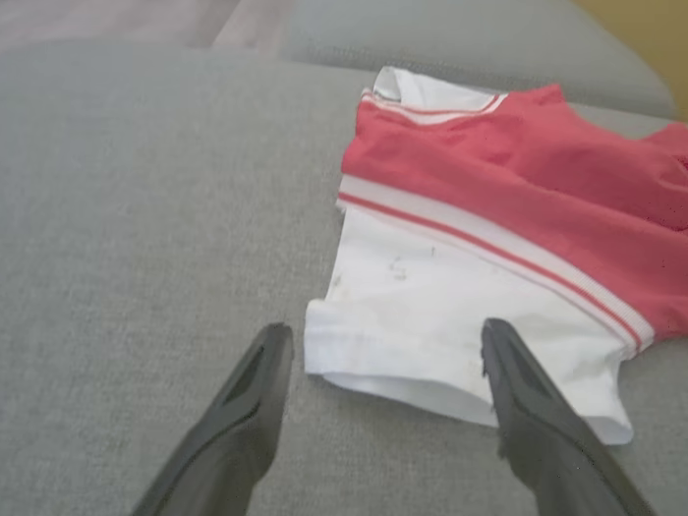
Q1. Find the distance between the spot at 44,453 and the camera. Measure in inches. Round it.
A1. 6in

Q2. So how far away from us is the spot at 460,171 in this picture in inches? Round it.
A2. 9in

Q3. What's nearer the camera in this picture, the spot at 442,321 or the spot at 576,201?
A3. the spot at 442,321

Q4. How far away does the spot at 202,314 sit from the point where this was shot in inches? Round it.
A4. 8in

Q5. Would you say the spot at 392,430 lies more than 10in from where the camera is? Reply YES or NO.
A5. NO

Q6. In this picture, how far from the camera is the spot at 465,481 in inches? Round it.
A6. 6in

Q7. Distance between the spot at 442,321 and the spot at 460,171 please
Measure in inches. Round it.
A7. 3in

